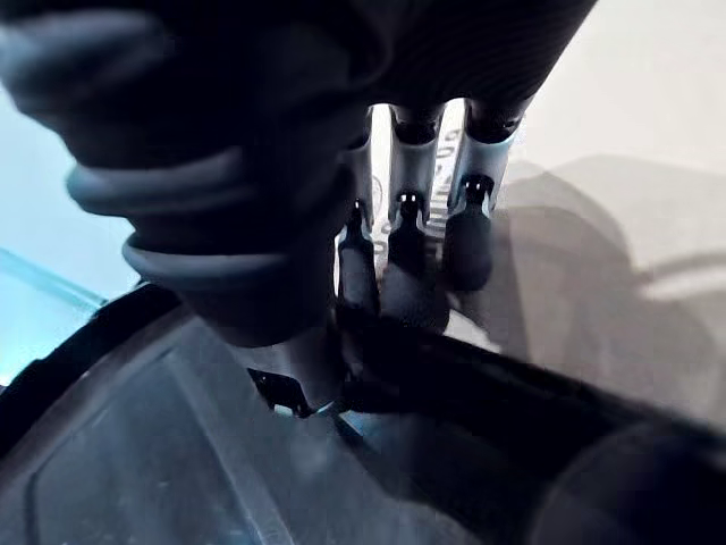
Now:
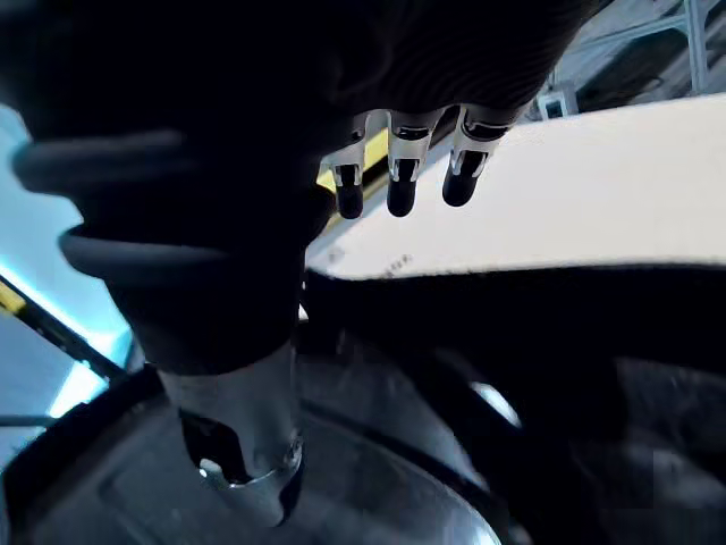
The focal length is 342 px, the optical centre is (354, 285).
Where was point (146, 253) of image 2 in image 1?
on the gripper
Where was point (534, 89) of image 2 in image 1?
on the gripper
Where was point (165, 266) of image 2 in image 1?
on the gripper
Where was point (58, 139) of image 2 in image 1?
on the gripper
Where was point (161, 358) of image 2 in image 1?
on the gripper
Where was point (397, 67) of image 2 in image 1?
on the gripper
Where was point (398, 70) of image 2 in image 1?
on the gripper
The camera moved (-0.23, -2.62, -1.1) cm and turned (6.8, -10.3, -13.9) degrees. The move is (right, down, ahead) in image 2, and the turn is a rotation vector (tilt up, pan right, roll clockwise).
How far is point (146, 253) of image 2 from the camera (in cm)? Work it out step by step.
Same point in image 1: it moves with the camera, so can't triangulate
Depth by eye: about 4.8 cm
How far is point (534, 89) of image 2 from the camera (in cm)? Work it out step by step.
Same point in image 1: it moves with the camera, so can't triangulate
Depth by eye: about 7.6 cm
